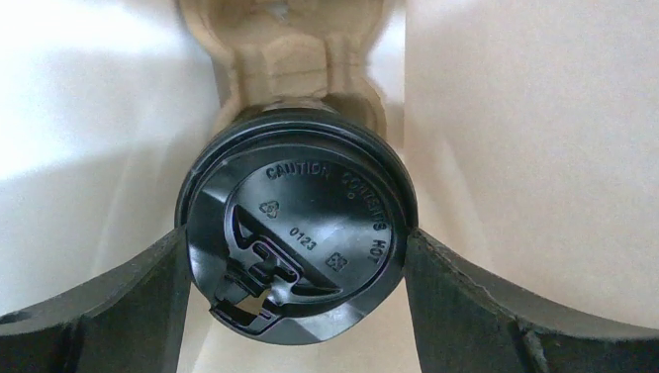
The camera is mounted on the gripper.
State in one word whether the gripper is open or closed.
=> Open
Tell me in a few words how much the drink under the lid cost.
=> Can't tell from the photo.
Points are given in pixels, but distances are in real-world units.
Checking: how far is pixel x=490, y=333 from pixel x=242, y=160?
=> 8.6 cm
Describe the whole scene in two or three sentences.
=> A round black plastic lid with raised lettering and a drink opening is seen from above, between two dark gripper fingers. Behind it is a tan, molded holder that looks like a cardboard drink carrier. The surroundings are pale white and beige surfaces.
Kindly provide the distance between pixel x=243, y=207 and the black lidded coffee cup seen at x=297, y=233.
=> 2.0 cm
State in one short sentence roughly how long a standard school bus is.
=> A full-size school bus is roughly 11 to 14 metres long.
